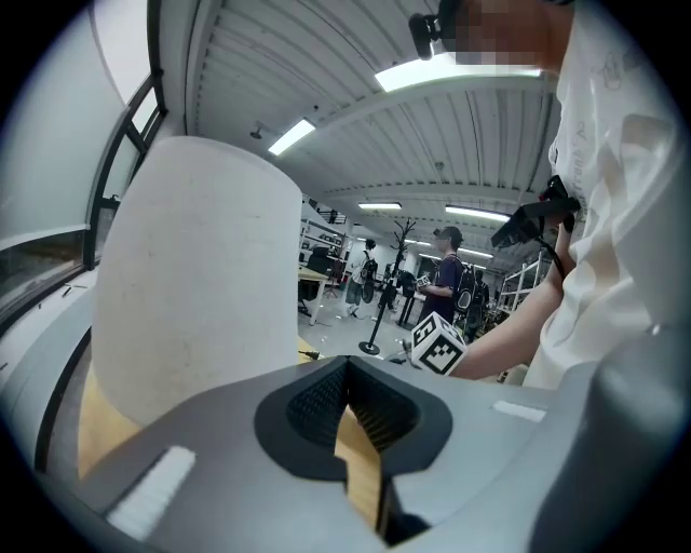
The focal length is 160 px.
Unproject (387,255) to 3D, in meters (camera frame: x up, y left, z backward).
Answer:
(0.683, -1.380, -5.226)

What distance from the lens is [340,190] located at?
4.135m

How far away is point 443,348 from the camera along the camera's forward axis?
202 mm

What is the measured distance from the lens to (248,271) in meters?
0.087

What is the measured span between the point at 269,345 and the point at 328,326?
248.7 centimetres

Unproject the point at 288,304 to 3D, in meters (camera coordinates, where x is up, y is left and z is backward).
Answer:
(-0.022, 0.045, -0.125)

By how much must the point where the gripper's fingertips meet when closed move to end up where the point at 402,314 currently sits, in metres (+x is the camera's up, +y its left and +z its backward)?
(-0.797, -1.246, -3.307)

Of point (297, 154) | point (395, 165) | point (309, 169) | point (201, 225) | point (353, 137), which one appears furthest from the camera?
point (309, 169)

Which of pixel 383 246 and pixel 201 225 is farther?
pixel 383 246

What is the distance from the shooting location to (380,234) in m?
5.307

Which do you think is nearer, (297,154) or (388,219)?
(297,154)

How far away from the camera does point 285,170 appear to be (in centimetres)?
352.5

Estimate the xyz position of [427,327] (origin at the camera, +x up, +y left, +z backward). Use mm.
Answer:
(-85, -135, -245)

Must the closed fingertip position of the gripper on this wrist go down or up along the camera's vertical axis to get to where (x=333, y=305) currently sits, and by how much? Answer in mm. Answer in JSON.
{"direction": "down", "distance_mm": 582}

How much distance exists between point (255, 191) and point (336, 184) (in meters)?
4.380

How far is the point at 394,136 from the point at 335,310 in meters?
3.118

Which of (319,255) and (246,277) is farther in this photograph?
(319,255)

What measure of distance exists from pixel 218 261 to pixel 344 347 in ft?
7.134

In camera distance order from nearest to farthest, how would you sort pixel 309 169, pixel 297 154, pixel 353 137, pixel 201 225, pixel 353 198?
1. pixel 201 225
2. pixel 353 137
3. pixel 297 154
4. pixel 309 169
5. pixel 353 198

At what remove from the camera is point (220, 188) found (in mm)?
70

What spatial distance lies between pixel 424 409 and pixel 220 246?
0.124 metres

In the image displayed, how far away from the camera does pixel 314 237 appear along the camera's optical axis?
14.051 ft

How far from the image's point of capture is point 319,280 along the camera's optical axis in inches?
83.48

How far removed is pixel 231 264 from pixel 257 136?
2926mm

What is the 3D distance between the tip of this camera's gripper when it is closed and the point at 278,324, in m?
0.059

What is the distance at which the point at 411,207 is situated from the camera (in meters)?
3.896

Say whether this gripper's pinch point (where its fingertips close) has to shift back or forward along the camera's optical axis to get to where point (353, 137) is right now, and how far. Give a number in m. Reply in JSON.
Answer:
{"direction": "forward", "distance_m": 1.906}
